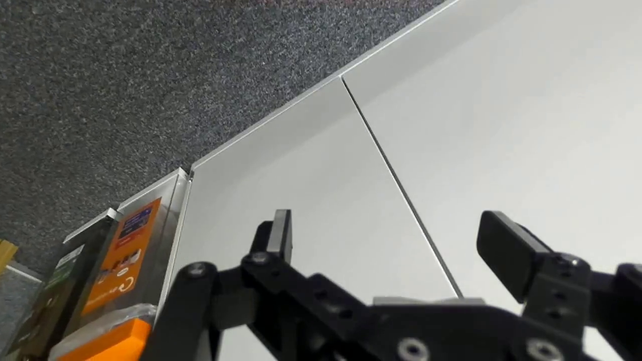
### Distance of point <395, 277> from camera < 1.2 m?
Yes

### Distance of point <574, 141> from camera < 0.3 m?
No

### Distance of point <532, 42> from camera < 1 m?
Yes

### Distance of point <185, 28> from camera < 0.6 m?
No

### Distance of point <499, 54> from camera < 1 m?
Yes

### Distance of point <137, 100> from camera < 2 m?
Yes

